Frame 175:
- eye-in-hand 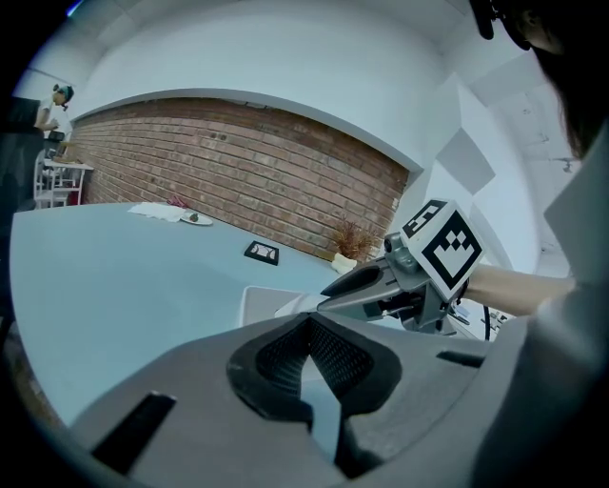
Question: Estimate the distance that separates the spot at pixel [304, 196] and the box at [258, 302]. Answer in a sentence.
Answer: They're about 24.6 inches apart.

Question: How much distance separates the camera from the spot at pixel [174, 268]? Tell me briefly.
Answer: Approximately 9.2 inches.

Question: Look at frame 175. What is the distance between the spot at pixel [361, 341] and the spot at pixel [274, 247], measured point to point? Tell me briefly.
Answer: Approximately 22.3 inches.

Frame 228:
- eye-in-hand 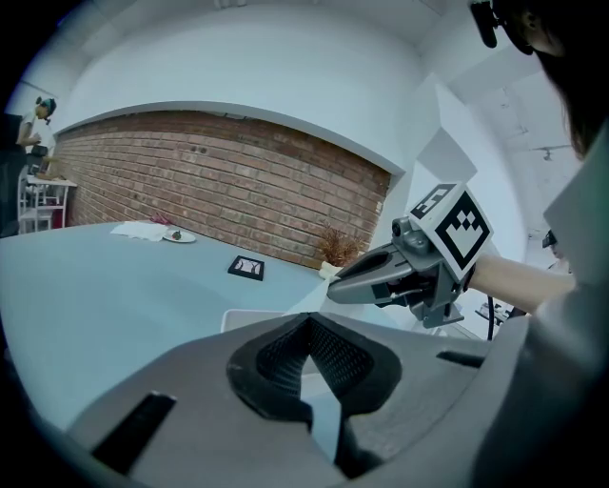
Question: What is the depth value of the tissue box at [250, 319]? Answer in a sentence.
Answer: It's about 8.1 inches away.

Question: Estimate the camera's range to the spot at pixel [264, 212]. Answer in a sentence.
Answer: It's about 28.2 inches away.

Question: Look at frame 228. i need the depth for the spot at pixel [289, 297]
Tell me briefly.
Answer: Approximately 15.9 inches.

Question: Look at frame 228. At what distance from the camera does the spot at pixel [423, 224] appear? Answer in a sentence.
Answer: It's 4.2 inches away.

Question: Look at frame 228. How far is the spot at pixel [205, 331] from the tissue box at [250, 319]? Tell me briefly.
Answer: About 3.3 inches, straight-line.

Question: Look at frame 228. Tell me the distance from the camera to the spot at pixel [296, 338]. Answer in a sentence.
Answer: The spot at pixel [296, 338] sits about 3.3 inches away.

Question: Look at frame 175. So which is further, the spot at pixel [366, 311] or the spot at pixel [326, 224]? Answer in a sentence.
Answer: I think the spot at pixel [326, 224].

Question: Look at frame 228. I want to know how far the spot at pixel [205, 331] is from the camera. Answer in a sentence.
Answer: I'd say 7.4 inches.

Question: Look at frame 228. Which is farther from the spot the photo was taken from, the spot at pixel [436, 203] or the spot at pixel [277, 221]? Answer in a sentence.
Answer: The spot at pixel [277, 221] lies farther out.

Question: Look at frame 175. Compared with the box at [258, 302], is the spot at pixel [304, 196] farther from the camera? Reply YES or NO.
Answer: YES

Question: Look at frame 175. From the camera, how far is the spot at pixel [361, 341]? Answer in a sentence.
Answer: That's 2.5 inches.

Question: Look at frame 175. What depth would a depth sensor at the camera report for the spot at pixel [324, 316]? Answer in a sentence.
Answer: It's roughly 4.0 inches from the lens.

